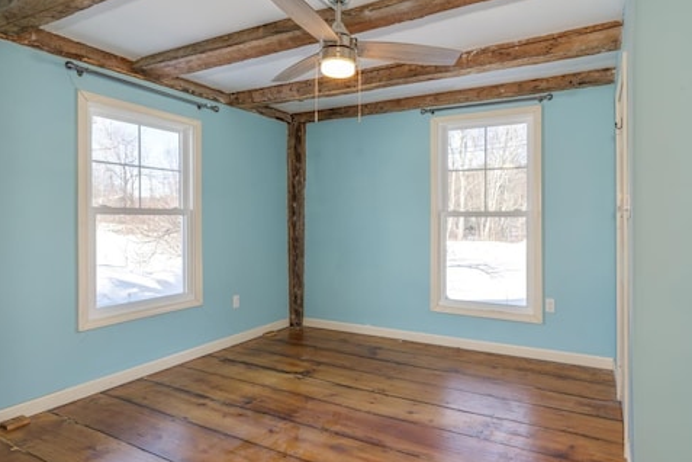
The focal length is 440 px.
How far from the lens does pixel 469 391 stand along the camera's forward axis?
314cm

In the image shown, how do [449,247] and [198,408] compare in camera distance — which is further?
[449,247]

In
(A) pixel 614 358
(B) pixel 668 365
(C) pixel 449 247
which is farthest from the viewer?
(C) pixel 449 247

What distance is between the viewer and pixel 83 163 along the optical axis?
320 cm

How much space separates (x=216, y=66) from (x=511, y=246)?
9.41 ft

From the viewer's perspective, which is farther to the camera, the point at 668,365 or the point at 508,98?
the point at 508,98

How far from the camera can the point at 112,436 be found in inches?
105

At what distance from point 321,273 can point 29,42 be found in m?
3.20

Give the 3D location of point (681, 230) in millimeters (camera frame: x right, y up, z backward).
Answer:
(1309, 3, -1609)

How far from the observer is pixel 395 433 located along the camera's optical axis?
2583 millimetres

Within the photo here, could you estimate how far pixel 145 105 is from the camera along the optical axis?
361cm

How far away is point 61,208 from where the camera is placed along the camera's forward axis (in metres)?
3.11

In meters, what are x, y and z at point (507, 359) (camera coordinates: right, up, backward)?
(1.43, -1.13, -3.76)

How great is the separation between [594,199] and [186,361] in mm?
3757

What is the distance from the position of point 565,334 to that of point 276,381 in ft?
8.05

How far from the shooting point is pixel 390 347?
166 inches

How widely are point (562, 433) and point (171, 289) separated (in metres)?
3.20

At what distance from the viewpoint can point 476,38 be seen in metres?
2.86

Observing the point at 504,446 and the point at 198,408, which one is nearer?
the point at 504,446

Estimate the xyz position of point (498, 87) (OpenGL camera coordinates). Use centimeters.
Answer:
(135, 126, -376)

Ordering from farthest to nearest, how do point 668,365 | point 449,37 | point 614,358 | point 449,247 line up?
point 449,247 → point 614,358 → point 449,37 → point 668,365

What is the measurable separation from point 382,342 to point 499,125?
2.39 m

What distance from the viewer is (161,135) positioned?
12.5 feet
